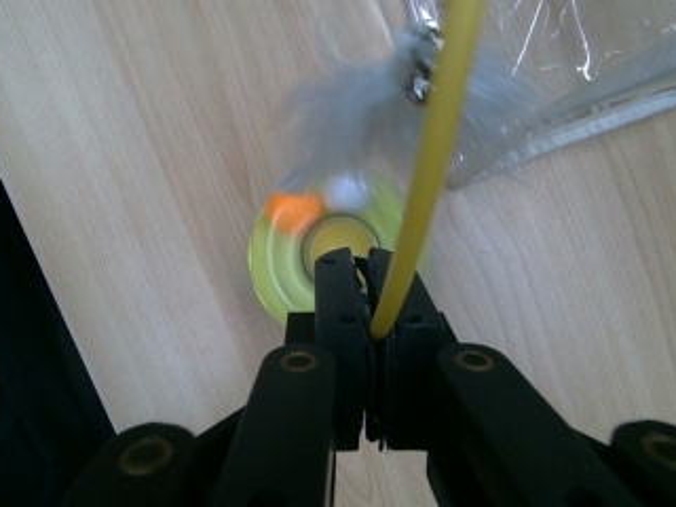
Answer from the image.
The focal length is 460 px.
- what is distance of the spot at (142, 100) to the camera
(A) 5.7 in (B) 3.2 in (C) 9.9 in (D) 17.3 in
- C
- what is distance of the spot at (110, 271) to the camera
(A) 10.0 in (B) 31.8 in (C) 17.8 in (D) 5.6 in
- A
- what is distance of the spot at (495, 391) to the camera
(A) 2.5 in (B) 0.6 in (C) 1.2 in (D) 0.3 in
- A
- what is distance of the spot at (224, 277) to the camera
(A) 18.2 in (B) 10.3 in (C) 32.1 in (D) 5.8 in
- B
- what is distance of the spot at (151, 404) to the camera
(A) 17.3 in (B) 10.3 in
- B
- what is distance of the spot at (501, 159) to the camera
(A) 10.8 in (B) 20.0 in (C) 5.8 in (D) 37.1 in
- A
